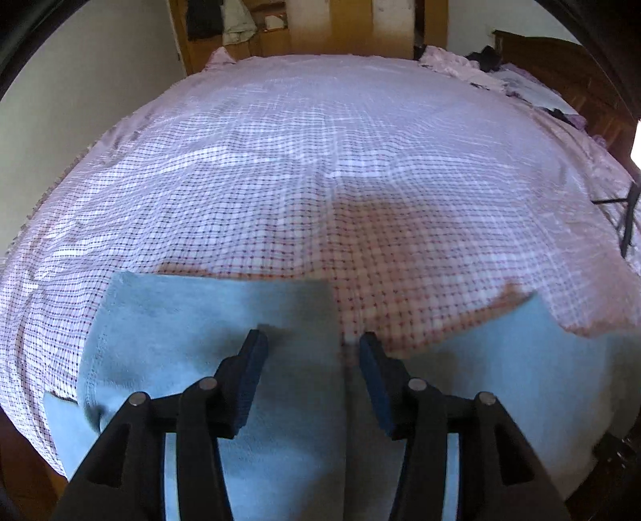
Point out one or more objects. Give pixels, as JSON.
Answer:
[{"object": "wooden cupboard", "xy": [280, 36]}]

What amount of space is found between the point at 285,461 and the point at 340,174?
19.7 cm

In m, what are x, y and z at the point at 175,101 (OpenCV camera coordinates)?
(-0.352, -0.446, 0.453)

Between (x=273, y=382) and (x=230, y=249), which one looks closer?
(x=273, y=382)

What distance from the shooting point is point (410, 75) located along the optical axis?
0.500 m

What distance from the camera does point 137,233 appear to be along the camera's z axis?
173 millimetres

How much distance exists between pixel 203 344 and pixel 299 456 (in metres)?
0.070

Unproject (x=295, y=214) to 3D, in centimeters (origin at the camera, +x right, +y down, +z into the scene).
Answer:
(-1.0, -4.1, 16.6)

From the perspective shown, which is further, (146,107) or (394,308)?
(146,107)

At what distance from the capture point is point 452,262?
13.4 centimetres

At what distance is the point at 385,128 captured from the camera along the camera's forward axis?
0.242 m

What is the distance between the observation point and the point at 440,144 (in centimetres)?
22.1

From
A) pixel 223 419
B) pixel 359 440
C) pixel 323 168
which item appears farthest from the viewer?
pixel 323 168

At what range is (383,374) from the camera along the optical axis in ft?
0.262

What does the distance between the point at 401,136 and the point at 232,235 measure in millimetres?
210

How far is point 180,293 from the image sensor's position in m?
0.126

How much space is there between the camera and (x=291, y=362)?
106 millimetres

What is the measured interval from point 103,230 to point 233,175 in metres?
0.153
